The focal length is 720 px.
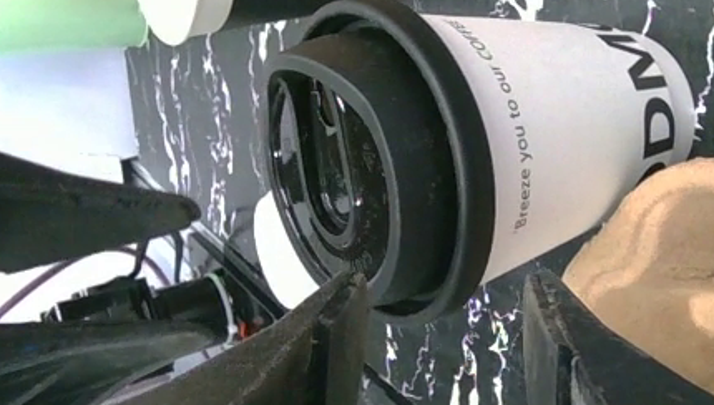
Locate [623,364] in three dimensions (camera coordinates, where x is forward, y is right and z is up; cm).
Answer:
(8.9, 3.4, -2.1)

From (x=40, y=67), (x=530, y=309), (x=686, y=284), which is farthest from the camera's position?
(x=40, y=67)

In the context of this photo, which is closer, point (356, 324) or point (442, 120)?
point (356, 324)

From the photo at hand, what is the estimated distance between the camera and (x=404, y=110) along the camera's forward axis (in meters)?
0.17

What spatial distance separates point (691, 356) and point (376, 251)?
0.400 feet

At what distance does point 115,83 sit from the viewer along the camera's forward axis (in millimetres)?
854

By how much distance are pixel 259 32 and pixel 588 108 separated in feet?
1.15

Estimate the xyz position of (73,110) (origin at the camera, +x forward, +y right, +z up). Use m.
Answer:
(0.847, -0.304, 0.101)

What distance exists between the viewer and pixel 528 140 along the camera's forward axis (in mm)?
177

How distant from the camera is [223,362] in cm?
9.9

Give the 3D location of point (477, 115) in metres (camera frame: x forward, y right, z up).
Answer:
(0.165, 0.028, 0.020)

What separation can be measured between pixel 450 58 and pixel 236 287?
1.661 feet

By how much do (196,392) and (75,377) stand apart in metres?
0.16

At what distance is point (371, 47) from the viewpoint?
0.17m

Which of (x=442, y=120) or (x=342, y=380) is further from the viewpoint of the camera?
(x=442, y=120)

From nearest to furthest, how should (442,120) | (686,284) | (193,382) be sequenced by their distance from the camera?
1. (193,382)
2. (442,120)
3. (686,284)

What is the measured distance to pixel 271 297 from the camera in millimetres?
606

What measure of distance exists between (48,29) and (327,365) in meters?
0.65

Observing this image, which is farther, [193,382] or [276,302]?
[276,302]

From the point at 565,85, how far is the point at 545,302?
0.09 m

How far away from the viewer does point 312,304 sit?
0.409 feet

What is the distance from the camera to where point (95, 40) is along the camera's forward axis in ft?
2.35

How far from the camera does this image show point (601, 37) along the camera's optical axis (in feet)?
0.72
